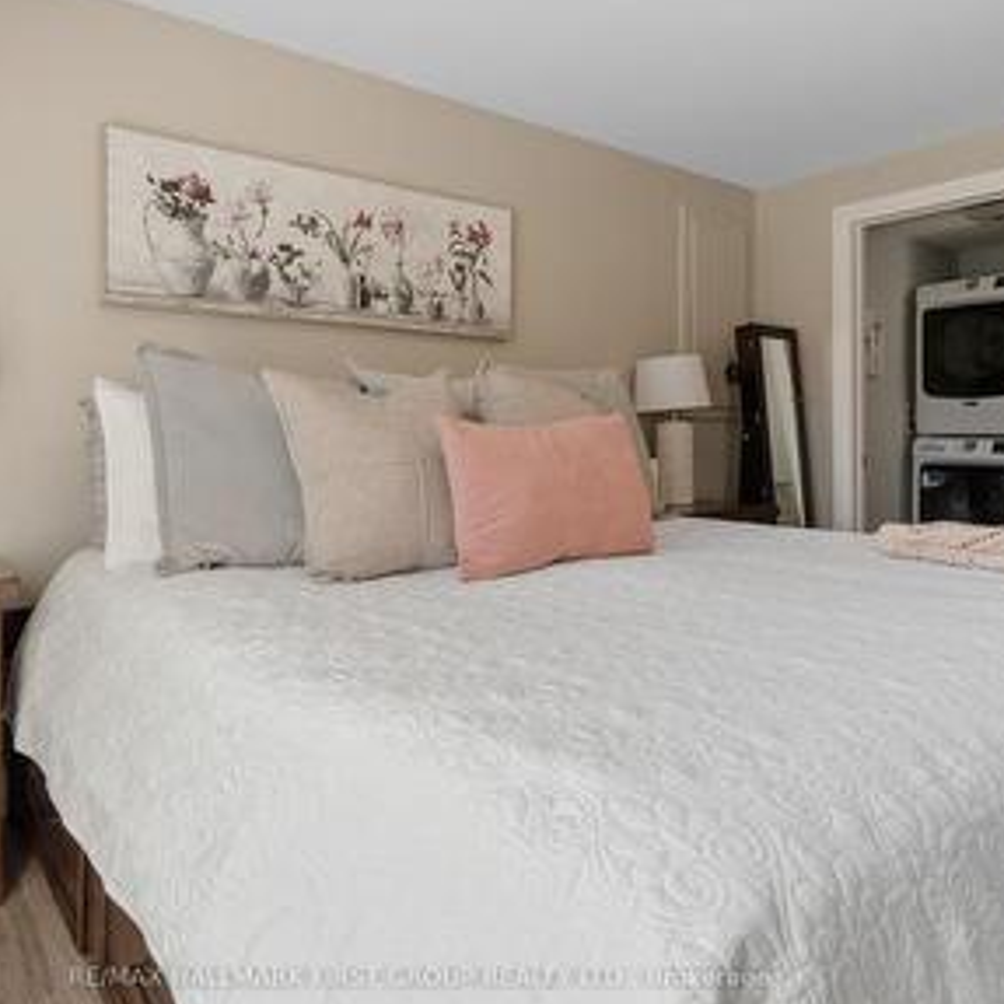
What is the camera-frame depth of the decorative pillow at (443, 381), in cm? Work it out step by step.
Edge pixels: (348, 376), (475, 396)
True size across the view ~ 34.2 cm
Size in pixels = sqrt((475 - 348)**2 + (396 - 376)**2) = 129 px
Focal length ~ 820 px
Depth = focal length * true size / size in pixels = 820 * 34.2 / 129 = 217.4 cm
